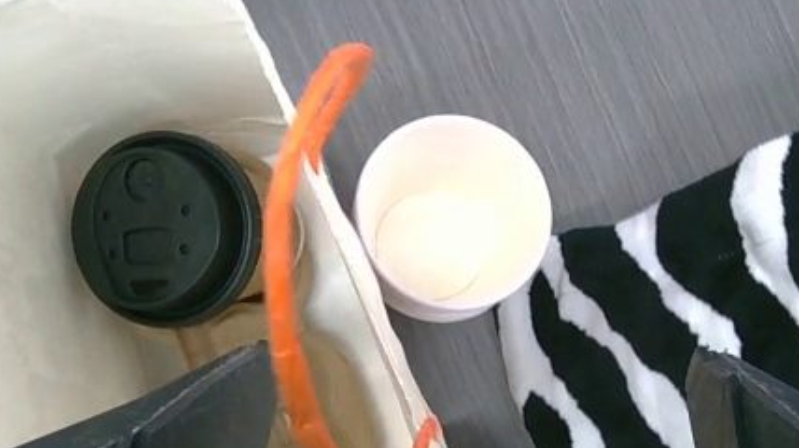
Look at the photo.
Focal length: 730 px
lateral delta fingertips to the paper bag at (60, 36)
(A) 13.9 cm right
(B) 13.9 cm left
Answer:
(B) 13.9 cm left
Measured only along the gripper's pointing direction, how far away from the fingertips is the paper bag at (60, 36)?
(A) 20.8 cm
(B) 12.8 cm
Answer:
(B) 12.8 cm
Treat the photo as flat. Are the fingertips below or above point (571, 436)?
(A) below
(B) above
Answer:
(B) above
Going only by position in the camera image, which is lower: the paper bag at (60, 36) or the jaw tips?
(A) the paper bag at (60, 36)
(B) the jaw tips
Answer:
(B) the jaw tips
